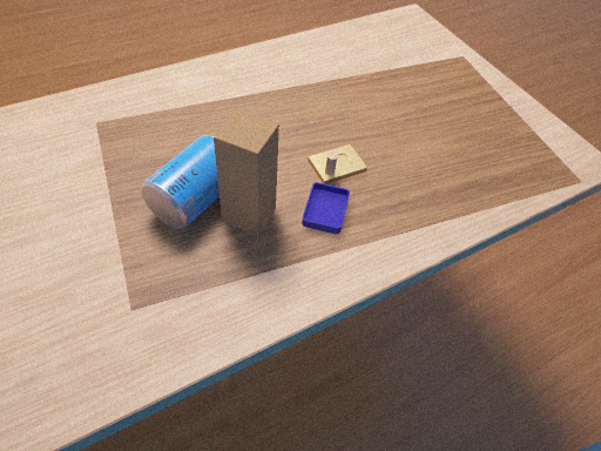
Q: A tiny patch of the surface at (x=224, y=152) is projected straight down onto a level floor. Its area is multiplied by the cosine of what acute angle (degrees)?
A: 90
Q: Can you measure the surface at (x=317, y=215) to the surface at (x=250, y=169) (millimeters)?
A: 148
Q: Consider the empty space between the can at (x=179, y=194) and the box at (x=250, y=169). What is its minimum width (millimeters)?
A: 5
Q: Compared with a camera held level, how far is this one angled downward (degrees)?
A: 53
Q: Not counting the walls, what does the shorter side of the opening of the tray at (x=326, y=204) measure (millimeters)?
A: 48
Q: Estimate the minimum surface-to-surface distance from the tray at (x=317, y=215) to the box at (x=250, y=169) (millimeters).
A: 39
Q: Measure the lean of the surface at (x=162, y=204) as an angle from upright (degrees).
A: 0
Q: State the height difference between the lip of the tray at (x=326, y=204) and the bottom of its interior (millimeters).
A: 11
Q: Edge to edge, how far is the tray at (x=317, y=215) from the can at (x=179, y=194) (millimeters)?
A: 96
